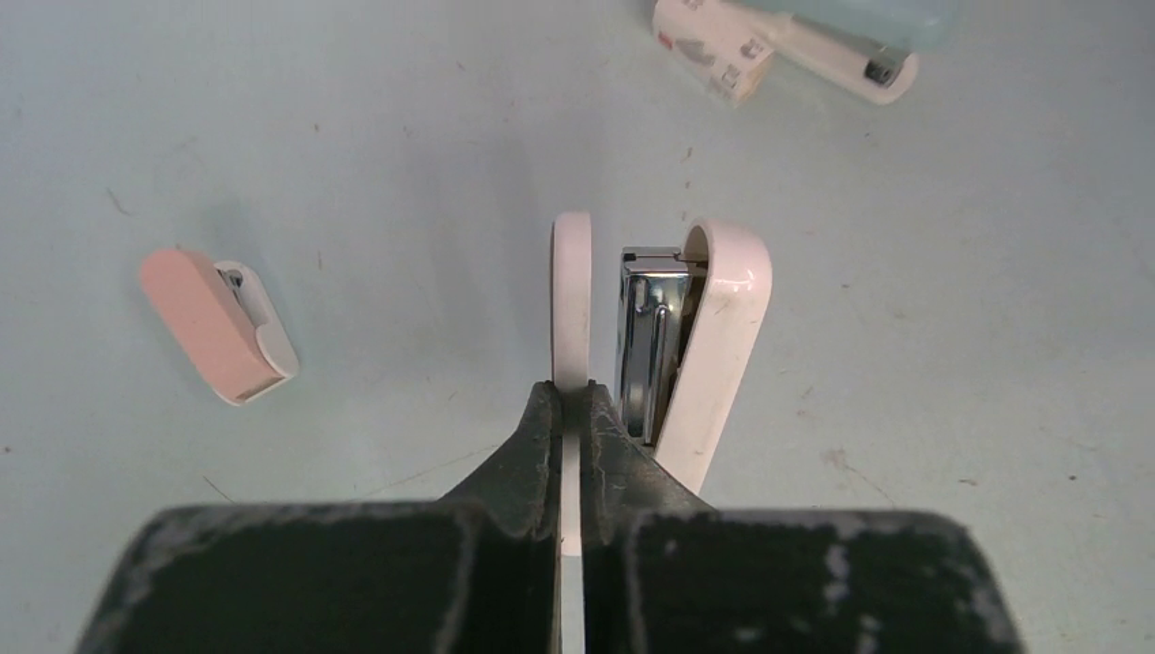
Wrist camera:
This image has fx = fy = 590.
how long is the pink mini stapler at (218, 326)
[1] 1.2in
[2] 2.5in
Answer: 2
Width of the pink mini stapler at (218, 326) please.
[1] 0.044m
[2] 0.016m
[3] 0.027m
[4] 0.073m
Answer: 1
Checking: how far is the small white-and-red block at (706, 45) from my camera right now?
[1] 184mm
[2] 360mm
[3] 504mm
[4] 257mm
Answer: 4
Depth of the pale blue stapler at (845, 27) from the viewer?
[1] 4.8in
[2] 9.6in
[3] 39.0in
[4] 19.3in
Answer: 2
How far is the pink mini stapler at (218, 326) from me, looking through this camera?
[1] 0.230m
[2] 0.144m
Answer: 1
